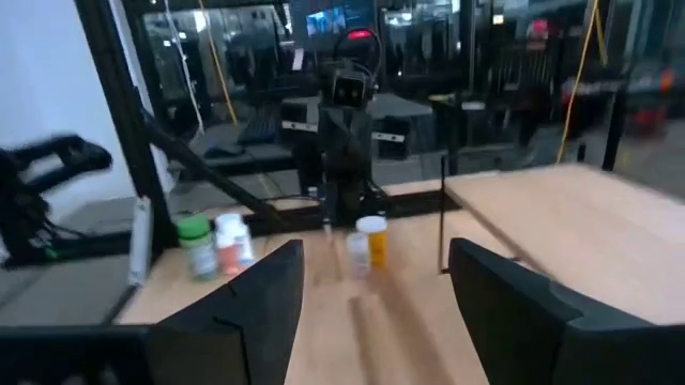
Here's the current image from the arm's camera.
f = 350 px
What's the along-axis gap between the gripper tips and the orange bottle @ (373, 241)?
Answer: 370 mm from the fingertips.
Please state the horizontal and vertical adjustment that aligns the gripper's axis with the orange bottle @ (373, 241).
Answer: It's 23 mm right and 197 mm down.
